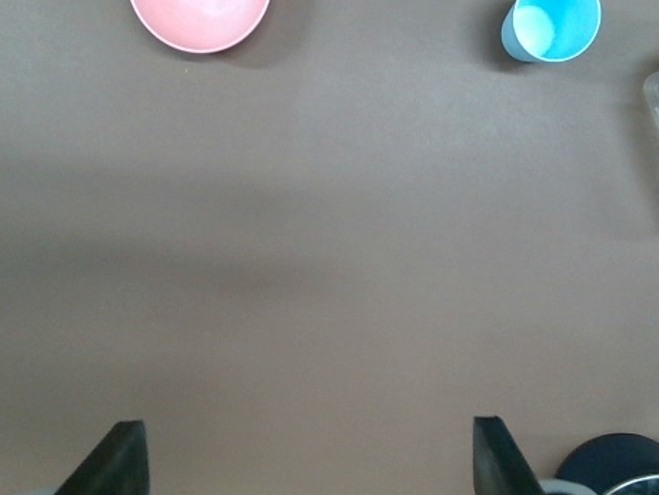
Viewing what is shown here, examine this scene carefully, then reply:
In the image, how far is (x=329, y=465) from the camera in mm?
649

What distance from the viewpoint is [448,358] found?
2.024 feet

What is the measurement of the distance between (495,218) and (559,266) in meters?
0.09

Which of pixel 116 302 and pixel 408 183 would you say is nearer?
pixel 408 183

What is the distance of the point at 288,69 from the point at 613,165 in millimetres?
356

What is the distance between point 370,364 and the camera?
2.040 feet

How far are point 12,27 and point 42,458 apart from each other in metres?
0.48

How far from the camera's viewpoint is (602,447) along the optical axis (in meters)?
0.61

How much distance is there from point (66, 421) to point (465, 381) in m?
0.46

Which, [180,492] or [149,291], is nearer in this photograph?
[149,291]

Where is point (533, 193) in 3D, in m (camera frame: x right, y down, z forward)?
(0.217, -0.057, 0.577)

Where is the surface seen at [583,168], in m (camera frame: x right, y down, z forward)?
(0.269, -0.084, 0.570)

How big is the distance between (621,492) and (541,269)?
237 mm

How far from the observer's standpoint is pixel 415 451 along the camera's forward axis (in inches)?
25.26

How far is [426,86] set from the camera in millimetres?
560

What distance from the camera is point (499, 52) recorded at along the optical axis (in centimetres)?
55.0

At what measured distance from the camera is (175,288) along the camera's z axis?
61.4 cm

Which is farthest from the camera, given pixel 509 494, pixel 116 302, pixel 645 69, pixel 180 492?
pixel 180 492

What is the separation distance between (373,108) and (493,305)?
250 millimetres

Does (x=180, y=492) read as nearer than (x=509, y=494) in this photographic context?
No

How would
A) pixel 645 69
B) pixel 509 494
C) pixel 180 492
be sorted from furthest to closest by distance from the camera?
pixel 180 492
pixel 645 69
pixel 509 494

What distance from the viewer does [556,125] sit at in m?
0.56

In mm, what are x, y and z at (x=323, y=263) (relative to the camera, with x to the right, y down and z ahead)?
(-6, 17, 601)
